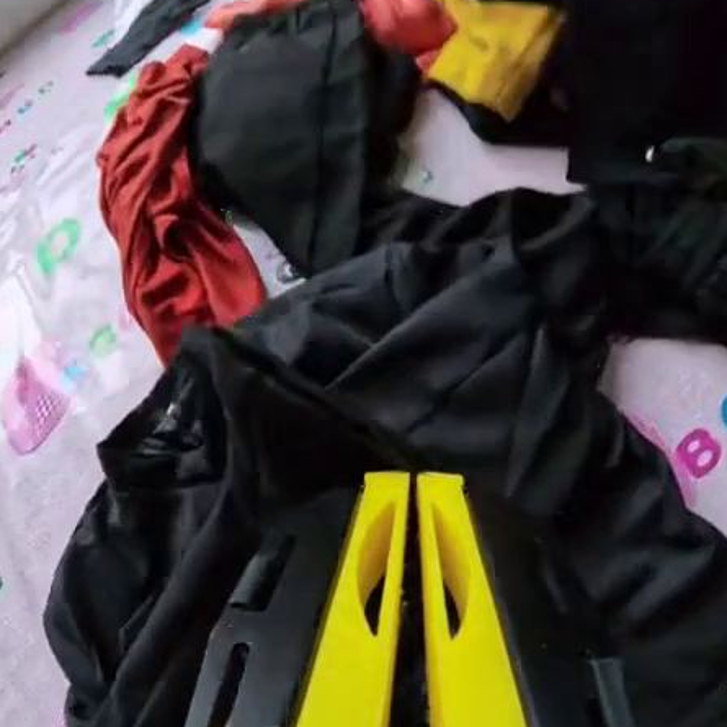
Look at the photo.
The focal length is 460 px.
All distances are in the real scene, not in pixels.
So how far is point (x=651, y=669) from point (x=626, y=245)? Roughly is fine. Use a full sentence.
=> As the crow flies, point (x=651, y=669) to point (x=626, y=245) is 41 centimetres.
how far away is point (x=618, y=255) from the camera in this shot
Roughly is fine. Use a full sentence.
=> By my estimate, point (x=618, y=255) is 43 centimetres from the camera.
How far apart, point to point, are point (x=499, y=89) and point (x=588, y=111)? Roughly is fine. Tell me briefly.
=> Straight-line distance, point (x=499, y=89) to point (x=588, y=111): 9 centimetres.
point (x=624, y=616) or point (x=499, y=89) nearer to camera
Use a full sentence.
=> The nearer to the camera, of point (x=624, y=616) and point (x=499, y=89), is point (x=624, y=616).
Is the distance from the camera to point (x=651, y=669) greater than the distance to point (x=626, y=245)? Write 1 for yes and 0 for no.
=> 0
